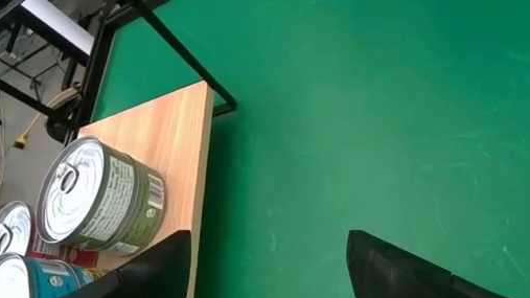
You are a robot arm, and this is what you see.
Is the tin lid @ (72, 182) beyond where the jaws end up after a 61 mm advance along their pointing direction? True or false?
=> true
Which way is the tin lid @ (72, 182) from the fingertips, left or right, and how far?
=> left: 134 mm
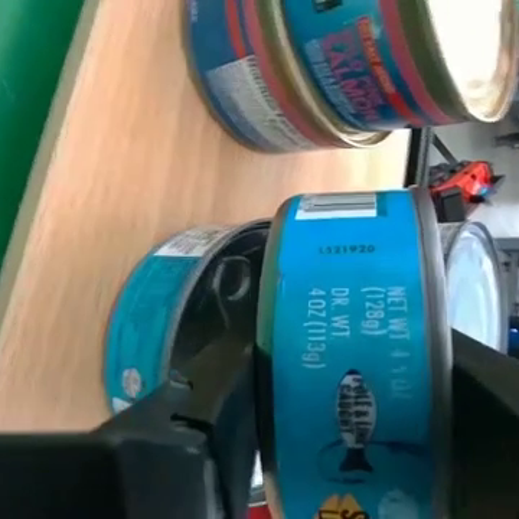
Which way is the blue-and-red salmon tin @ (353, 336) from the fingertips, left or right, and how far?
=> right: 2 mm
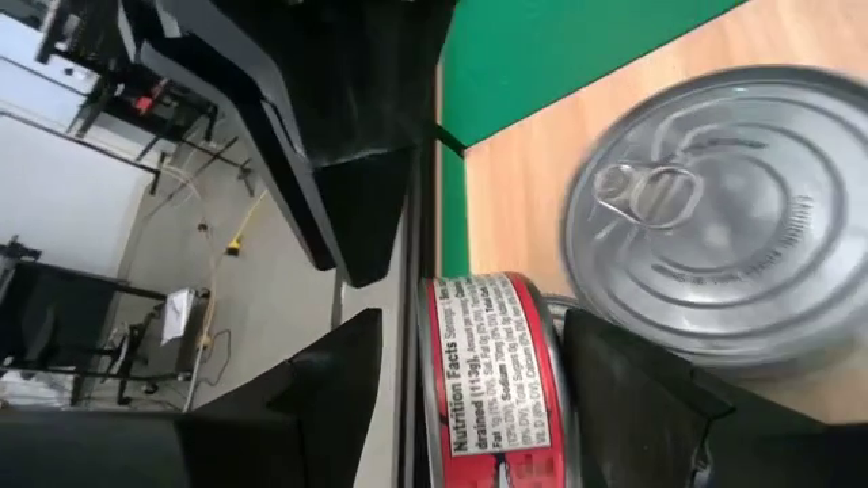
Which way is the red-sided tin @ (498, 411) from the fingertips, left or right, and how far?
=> right: 3 mm
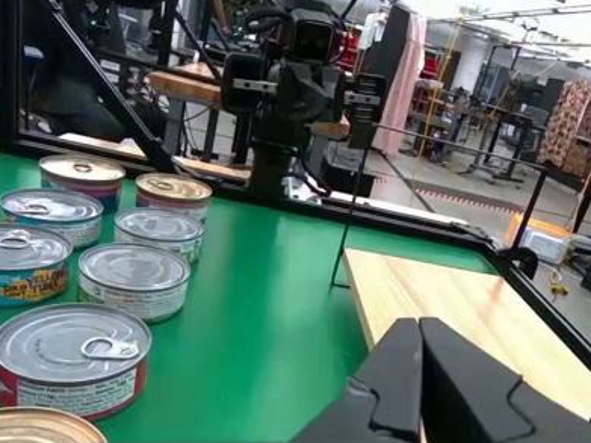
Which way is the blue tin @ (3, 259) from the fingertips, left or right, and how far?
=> left: 274 mm
